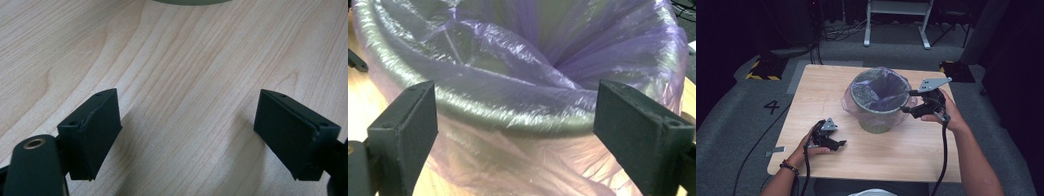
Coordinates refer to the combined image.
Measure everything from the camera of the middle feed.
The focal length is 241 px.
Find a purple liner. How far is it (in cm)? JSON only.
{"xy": [525, 49], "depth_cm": 15.3}
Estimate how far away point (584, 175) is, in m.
0.145
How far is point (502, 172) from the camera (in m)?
0.135
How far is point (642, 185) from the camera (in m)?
0.072
